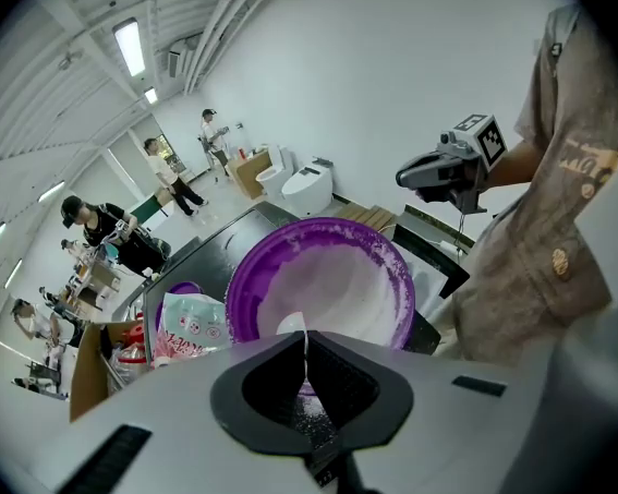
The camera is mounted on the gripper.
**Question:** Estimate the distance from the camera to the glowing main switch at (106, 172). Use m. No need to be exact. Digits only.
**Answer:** not found

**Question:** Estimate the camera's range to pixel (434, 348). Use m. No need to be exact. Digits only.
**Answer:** 0.2

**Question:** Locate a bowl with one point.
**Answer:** (325, 278)

